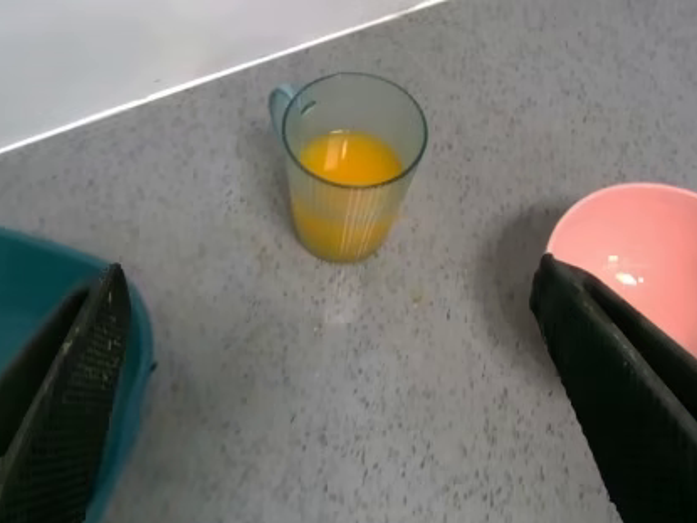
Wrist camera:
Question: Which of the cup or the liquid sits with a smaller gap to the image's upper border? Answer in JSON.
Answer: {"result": "the cup"}

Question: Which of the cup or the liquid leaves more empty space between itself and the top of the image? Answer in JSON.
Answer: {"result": "the liquid"}

